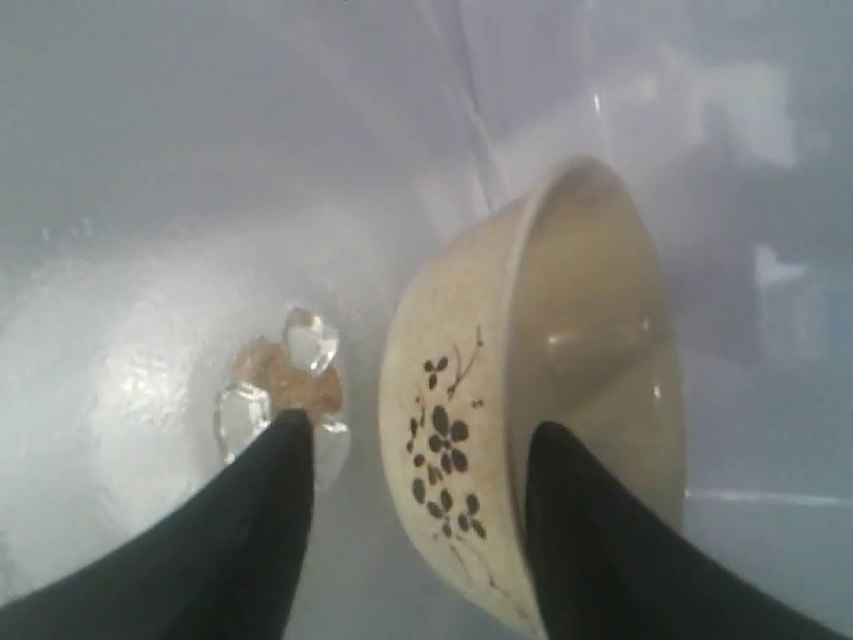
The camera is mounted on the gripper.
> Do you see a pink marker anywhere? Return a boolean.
false
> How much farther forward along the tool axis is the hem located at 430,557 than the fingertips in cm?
I don't see any hem in this image.
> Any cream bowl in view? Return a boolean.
true
